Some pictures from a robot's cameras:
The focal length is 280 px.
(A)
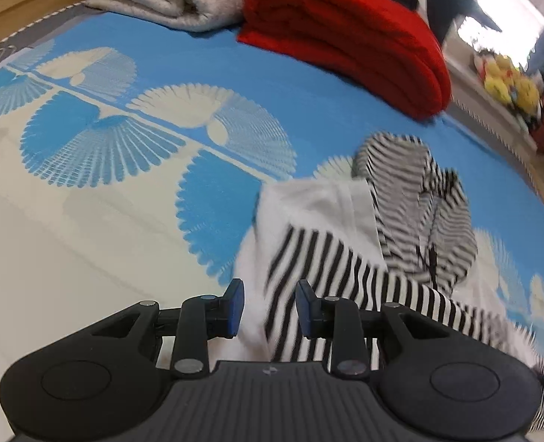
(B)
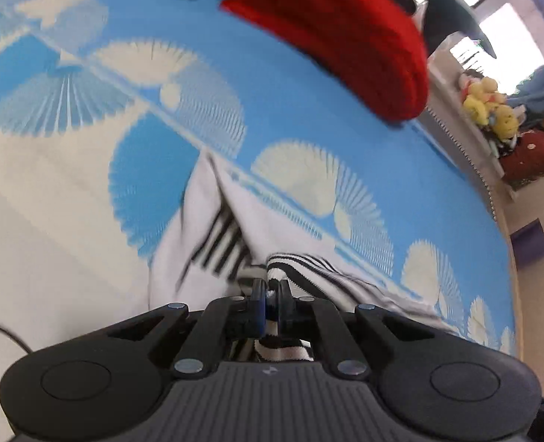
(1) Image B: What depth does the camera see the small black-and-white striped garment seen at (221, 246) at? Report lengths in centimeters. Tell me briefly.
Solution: Somewhere near 25.1 centimetres.
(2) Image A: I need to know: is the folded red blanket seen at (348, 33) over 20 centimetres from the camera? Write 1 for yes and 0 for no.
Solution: 1
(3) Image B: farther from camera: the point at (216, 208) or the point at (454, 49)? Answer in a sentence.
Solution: The more distant is the point at (454, 49).
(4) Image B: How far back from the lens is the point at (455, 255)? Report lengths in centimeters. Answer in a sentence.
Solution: Its depth is about 53.3 centimetres.
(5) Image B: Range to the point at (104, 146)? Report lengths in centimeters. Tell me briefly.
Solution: About 22.7 centimetres.
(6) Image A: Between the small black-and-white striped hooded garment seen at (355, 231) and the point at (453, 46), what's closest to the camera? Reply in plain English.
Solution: Looks like the small black-and-white striped hooded garment seen at (355, 231).
